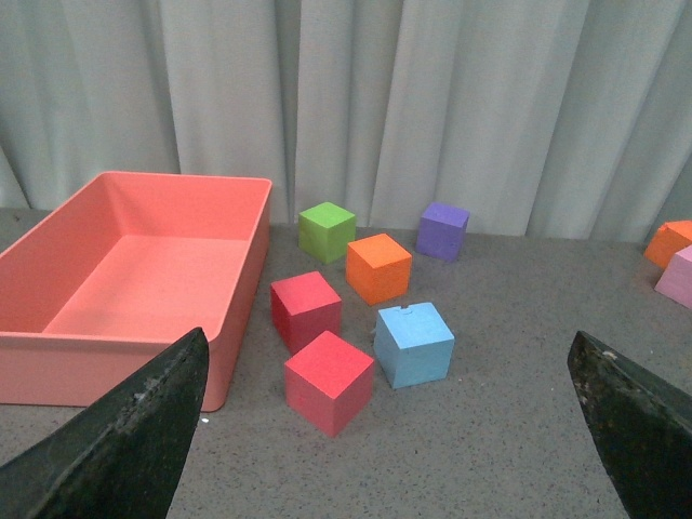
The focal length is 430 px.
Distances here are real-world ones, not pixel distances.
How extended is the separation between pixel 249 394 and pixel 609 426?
38.5 centimetres

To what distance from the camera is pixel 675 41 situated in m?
0.582

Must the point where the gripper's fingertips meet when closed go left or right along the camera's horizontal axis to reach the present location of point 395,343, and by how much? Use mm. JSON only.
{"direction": "right", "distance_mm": 39}

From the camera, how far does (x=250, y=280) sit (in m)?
0.495

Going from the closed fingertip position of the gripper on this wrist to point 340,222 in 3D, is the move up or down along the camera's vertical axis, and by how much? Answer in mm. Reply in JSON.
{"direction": "up", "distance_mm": 81}

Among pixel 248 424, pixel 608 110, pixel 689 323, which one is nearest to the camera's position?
pixel 248 424

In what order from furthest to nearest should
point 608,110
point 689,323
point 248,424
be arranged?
point 608,110, point 689,323, point 248,424

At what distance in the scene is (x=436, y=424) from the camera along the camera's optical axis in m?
0.411

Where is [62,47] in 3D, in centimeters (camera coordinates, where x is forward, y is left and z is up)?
(60.3, 39.9, 30.9)

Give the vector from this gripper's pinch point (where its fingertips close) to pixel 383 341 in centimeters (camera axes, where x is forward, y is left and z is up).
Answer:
(35.2, -3.0, -6.0)

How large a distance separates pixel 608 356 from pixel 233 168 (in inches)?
25.97

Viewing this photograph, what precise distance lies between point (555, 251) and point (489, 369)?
31.9 centimetres

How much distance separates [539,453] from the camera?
390 mm

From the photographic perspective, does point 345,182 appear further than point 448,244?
Yes

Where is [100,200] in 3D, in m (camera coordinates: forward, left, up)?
(0.589, 0.338, 0.090)

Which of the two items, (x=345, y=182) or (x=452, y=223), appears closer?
(x=452, y=223)

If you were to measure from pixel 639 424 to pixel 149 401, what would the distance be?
88 millimetres

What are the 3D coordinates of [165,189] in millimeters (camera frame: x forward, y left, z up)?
(618, 258, 110)

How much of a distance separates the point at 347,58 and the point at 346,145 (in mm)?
123

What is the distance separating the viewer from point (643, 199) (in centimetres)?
70.2

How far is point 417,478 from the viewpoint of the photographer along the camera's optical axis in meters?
0.364

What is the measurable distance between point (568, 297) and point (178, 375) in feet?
2.021

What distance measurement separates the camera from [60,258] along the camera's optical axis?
0.509 metres

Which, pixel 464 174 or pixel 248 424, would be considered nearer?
pixel 248 424

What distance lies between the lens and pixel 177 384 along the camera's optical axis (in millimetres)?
83

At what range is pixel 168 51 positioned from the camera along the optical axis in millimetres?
589

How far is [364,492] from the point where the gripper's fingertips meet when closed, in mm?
301
